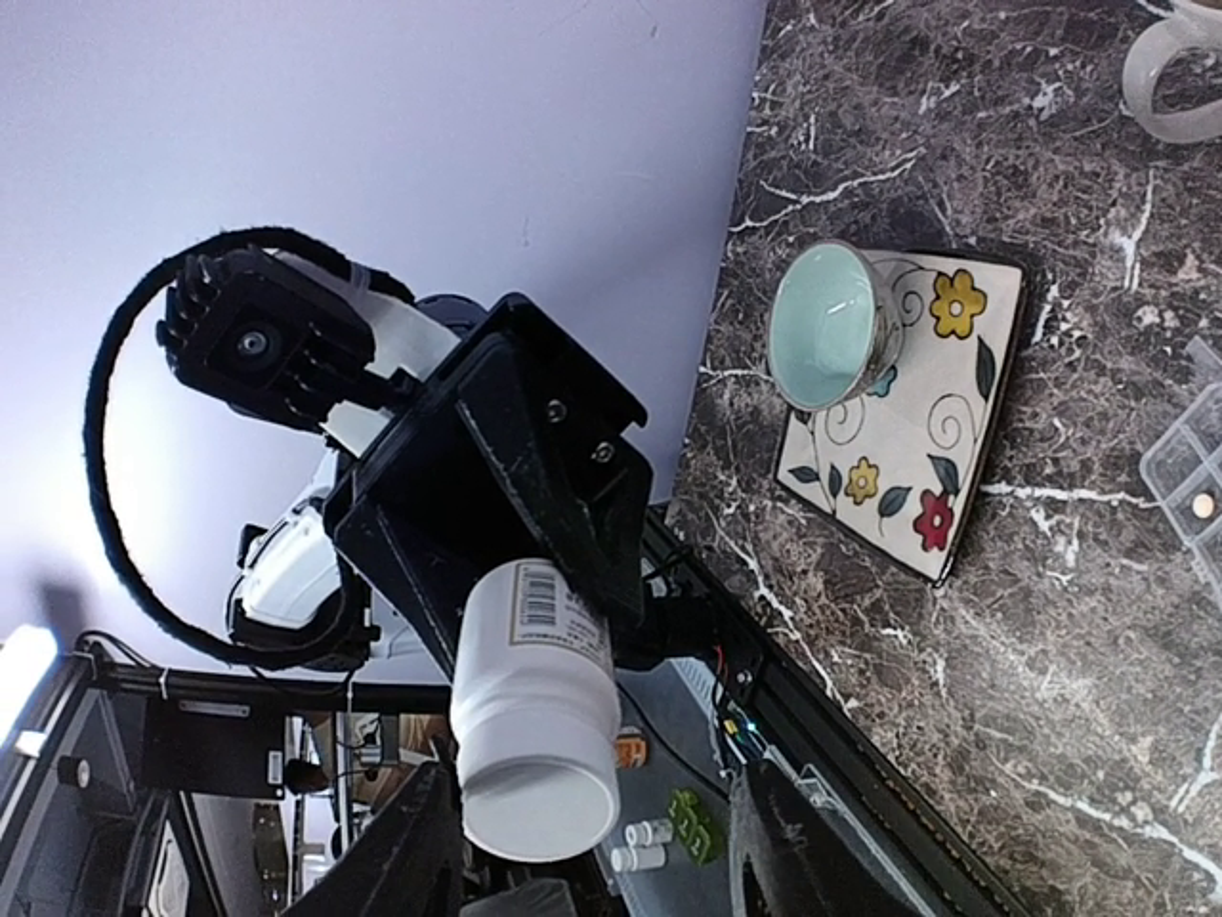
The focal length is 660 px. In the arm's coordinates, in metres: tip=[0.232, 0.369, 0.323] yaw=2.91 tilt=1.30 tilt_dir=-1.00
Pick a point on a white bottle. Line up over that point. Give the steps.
White bottle: pixel (537, 702)
Going straight down, the gripper lands at: (1219, 635)
Offset right in the picture ~ -0.015 m
Offset up in the picture ~ 0.014 m (measured parallel to the ground, though from here the point appears below the landing spot)
Picture right, in the arm's axes = (cos(yaw), sin(yaw)) = (cos(2.91), sin(2.91)) = (-0.973, 0.230)
Picture up, in the arm's axes = (-sin(yaw), cos(yaw)) = (-0.230, -0.973)
Move = offset right * picture right + offset up * picture up = -0.015 * (-0.973, 0.230) + 0.014 * (-0.230, -0.973) = (0.011, -0.017) m
Goal = tip + move = (0.232, 0.369) + (0.011, -0.017) = (0.243, 0.352) m
Distance to move = sqrt(0.011**2 + (-0.017)**2) = 0.02025 m
Lined up already (within 0.02 m)? 0.02025 >= 0.02, so no
